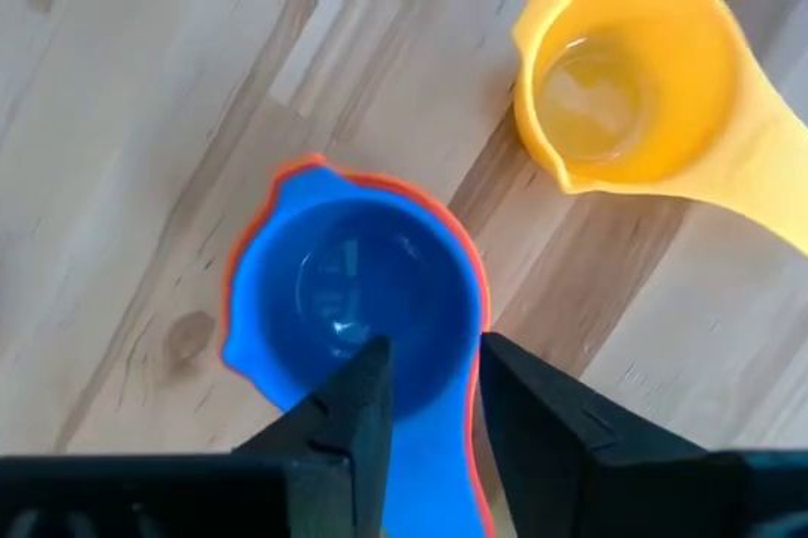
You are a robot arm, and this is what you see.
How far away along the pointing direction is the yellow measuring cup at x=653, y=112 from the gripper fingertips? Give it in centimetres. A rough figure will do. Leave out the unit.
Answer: 10
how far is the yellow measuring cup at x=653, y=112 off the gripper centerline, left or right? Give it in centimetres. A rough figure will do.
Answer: right 9
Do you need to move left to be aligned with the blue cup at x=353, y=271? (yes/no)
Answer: Yes
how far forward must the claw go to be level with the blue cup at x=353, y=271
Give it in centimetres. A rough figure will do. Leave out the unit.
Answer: 7
